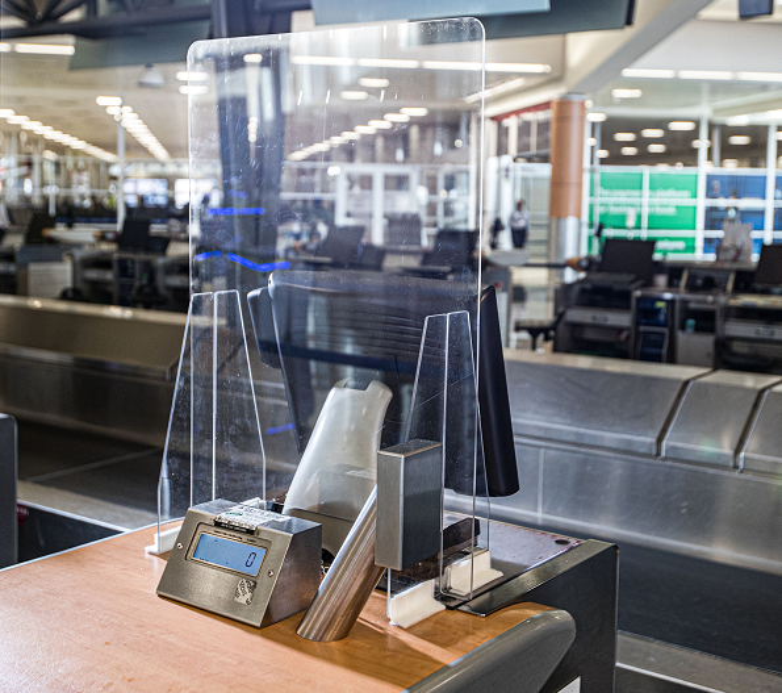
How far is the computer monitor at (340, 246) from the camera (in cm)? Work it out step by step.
Edges: (316, 250), (358, 249)
Physical size ≈ 18.1 cm
Size in pixels = √((358 - 316)² + (250 - 249)²) = 42 px
Focal length ≈ 850 px
Depth = focal length · physical size / size in pixels = 850 · 18.1 / 42 = 366.3 cm
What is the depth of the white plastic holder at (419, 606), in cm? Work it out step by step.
Edges: (390, 622), (441, 602)
Physical size ≈ 7.3 cm
Size in pixels = √((441 - 390)² + (622 - 602)²) = 55 px
Depth = focal length · physical size / size in pixels = 850 · 7.3 / 55 = 112.8 cm
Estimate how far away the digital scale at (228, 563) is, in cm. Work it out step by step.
Edges: (177, 535), (320, 583)
Physical size ≈ 20.1 cm
Size in pixels = √((320 - 177)² + (583 - 535)²) = 151 px
Depth = focal length · physical size / size in pixels = 850 · 20.1 / 151 = 113.1 cm
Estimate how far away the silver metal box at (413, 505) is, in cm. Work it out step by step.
Edges: (409, 441), (407, 568)
Physical size ≈ 15.0 cm
Size in pixels = √((409 - 407)² + (568 - 441)²) = 127 px
Depth = focal length · physical size / size in pixels = 850 · 15.0 / 127 = 100.4 cm
